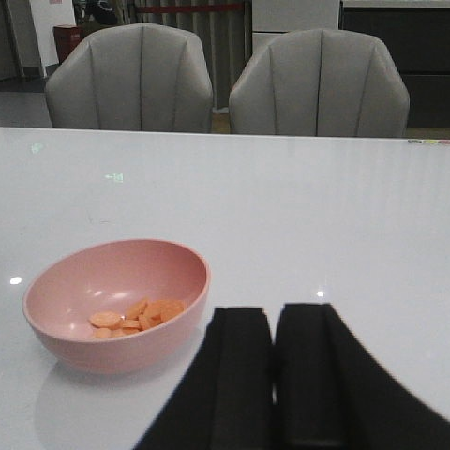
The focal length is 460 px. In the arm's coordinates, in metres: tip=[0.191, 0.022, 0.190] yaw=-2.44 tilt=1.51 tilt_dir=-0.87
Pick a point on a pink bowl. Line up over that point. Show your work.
Pink bowl: pixel (110, 276)
Where the gripper would land: (274, 340)
Offset right in the picture ≈ -0.144 m
Offset up in the picture ≈ 0.254 m
Picture right, in the arm's axes = (cos(yaw), sin(yaw)) = (cos(-2.44), sin(-2.44)) = (-0.764, -0.645)
Picture up, in the arm's axes = (-sin(yaw), cos(yaw)) = (0.645, -0.764)
Move = offset right × picture right + offset up × picture up = -0.144 × (-0.764, -0.645) + 0.254 × (0.645, -0.764) = (0.274, -0.101) m
Goal = tip + move = (0.191, 0.022) + (0.274, -0.101) = (0.465, -0.079) m
Distance to move = √(0.274² + (-0.101)²) = 0.292 m
Already lined up (within 0.02 m)? 0.292 ≥ 0.02, so no
